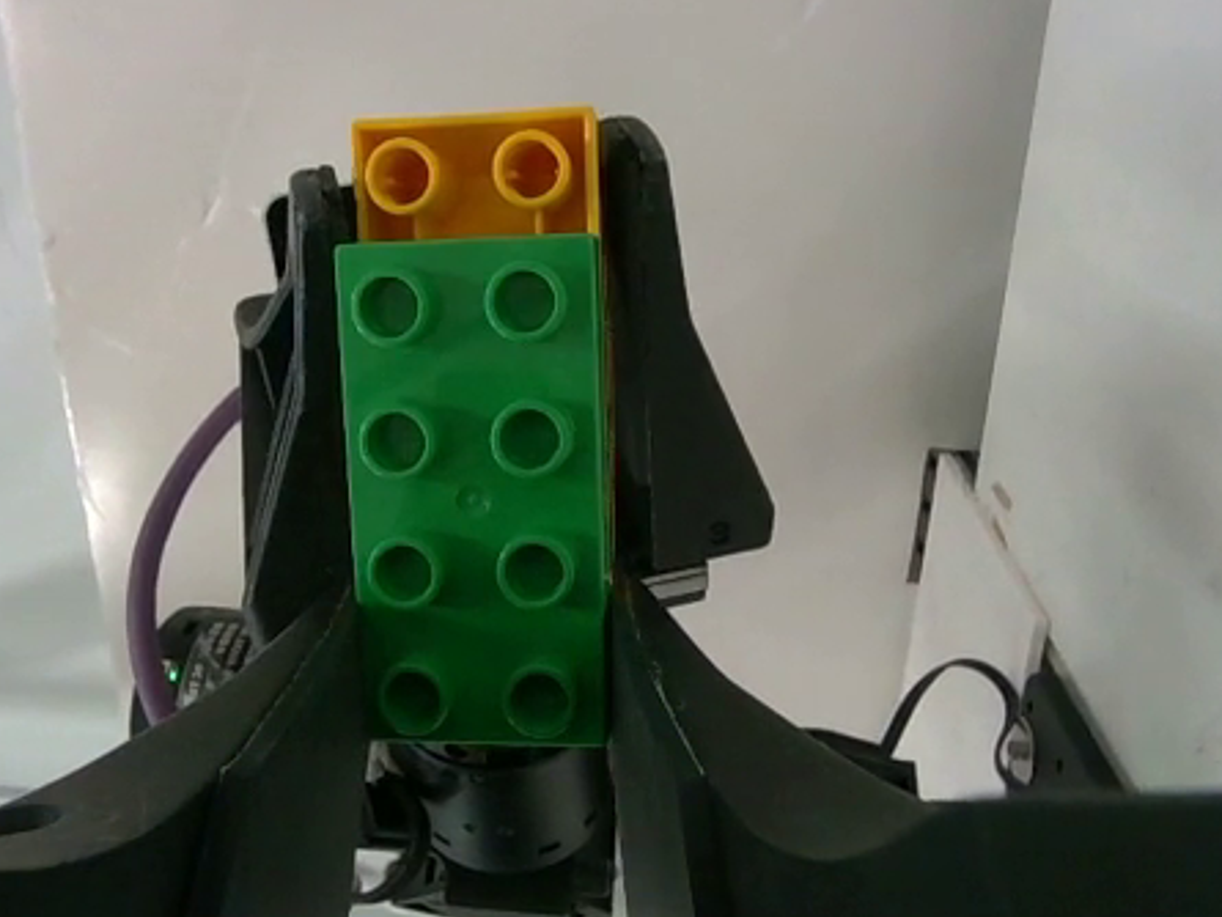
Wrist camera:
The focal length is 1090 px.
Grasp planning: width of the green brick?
approximately 0.031 m
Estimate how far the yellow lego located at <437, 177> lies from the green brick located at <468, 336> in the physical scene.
approximately 0.021 m
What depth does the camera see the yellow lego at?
approximately 0.133 m
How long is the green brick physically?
approximately 0.062 m
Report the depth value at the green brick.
approximately 0.129 m
